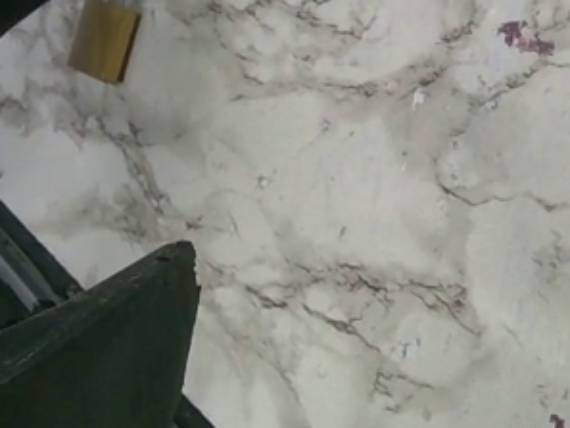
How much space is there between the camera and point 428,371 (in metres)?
0.272

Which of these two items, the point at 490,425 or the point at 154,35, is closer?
the point at 490,425

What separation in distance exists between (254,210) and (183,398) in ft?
0.339

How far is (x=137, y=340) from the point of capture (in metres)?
0.125

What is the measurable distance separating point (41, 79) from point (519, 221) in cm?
41.3

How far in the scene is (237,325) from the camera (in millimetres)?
360

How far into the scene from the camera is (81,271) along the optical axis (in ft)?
1.582

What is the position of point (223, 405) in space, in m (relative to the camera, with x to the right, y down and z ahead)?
(-0.027, 0.088, 0.362)

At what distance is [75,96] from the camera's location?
51.6 cm

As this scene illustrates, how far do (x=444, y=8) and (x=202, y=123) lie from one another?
160 mm

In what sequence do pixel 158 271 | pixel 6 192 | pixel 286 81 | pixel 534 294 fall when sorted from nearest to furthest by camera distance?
pixel 158 271 → pixel 534 294 → pixel 286 81 → pixel 6 192

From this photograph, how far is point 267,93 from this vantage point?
1.179 ft

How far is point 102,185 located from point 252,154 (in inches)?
5.68

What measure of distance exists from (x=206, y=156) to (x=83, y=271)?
133 millimetres

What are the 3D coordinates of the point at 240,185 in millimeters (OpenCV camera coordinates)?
(-20, -14, 368)

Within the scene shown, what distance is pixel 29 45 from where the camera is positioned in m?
0.584

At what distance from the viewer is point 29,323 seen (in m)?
0.111

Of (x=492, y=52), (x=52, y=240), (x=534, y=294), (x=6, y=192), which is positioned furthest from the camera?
(x=6, y=192)

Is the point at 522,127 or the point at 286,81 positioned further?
the point at 286,81

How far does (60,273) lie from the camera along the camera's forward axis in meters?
0.505

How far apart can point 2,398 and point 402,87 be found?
230 mm

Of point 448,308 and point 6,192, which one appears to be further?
point 6,192

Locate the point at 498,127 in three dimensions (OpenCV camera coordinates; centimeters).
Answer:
(7.5, -3.0, 25.6)
